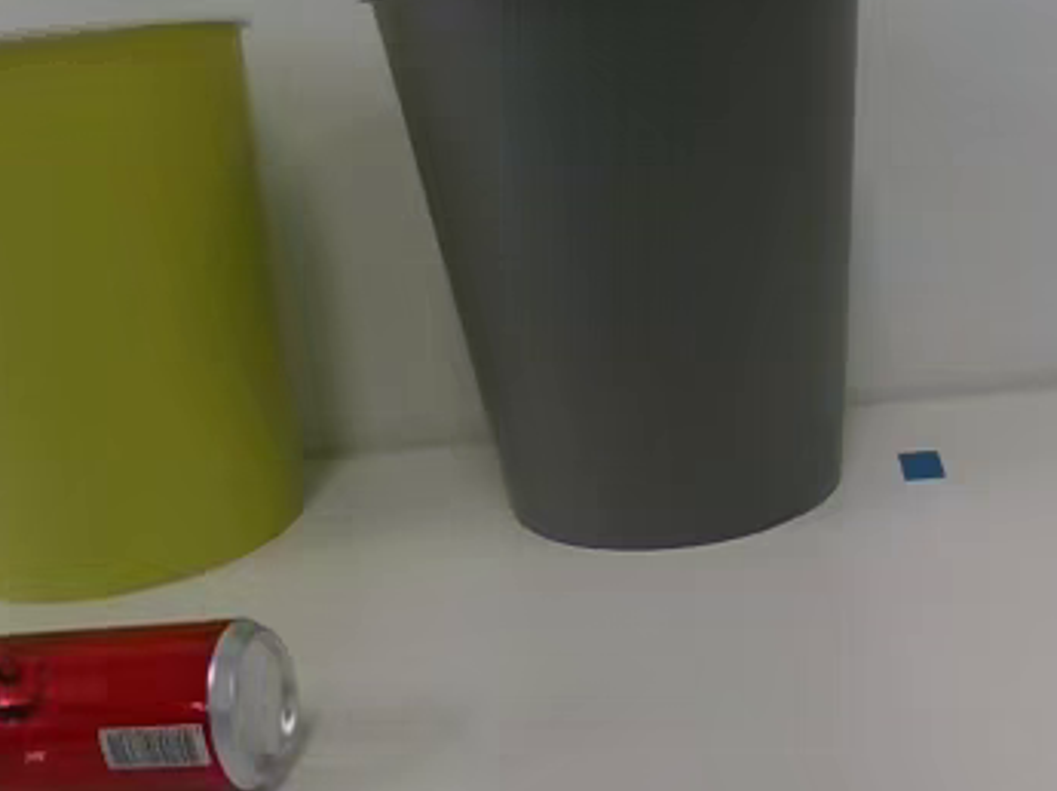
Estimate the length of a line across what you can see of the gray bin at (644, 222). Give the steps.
Real size: about 16.4 cm
Edges: (448, 268), (847, 223)
Size in pixels = sqrt((847 - 448)^2 + (268 - 223)^2) = 402 px
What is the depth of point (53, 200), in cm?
45.5
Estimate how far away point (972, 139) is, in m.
0.608
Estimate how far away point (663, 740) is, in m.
0.370
